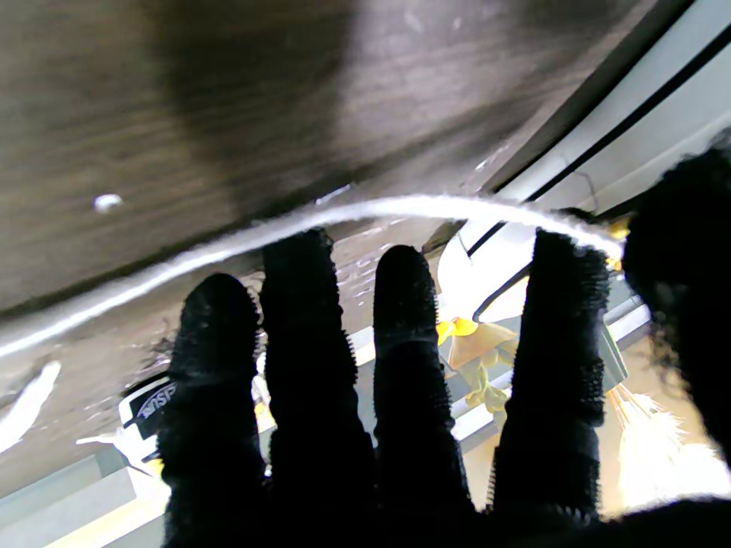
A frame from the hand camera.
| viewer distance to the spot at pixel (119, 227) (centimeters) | 7.3 |
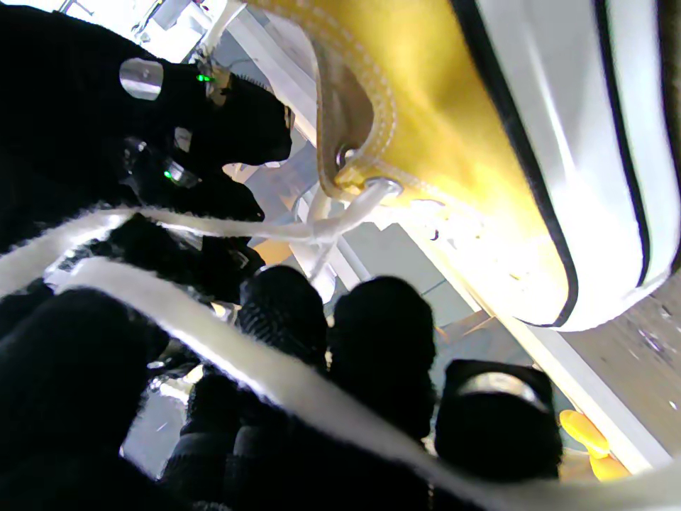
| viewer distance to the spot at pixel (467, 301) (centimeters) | 55.2 |
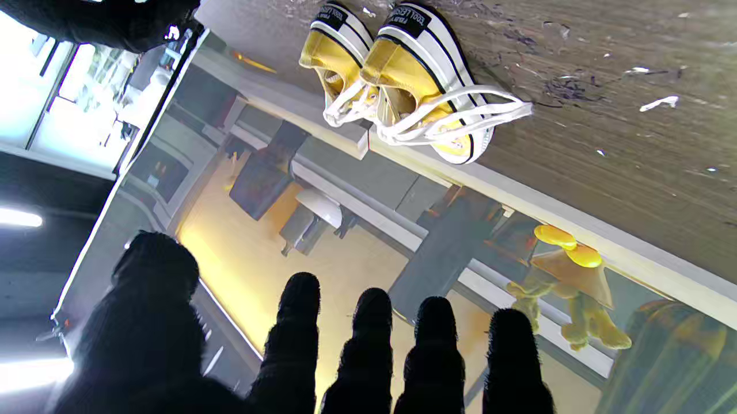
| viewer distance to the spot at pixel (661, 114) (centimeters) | 20.1 |
